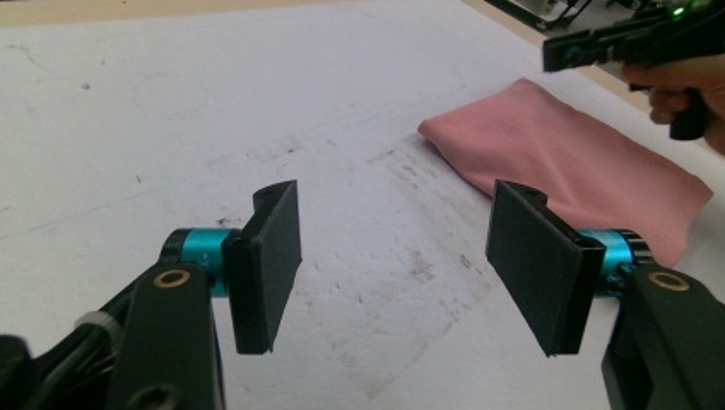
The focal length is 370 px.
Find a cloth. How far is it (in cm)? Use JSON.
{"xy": [571, 168], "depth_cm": 30.9}
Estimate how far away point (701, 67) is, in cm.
27.8
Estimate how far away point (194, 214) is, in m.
0.208
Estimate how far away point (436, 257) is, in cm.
22.7
